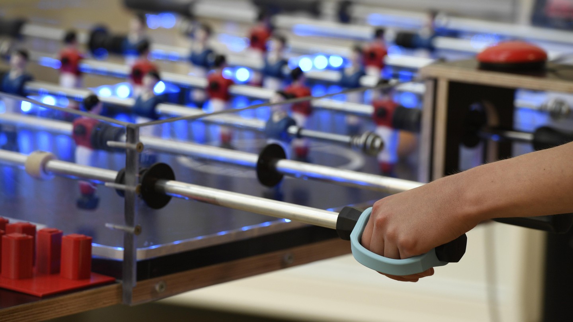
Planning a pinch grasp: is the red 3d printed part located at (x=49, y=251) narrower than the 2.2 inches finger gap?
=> Yes.
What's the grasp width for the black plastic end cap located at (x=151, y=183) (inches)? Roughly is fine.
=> 2 inches.
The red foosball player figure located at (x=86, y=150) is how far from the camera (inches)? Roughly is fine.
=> 48 inches.
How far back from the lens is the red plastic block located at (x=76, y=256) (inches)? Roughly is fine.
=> 46 inches.
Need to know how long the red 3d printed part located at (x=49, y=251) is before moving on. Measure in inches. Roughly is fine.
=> 2 inches.
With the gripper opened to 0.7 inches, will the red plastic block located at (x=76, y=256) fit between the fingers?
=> No.
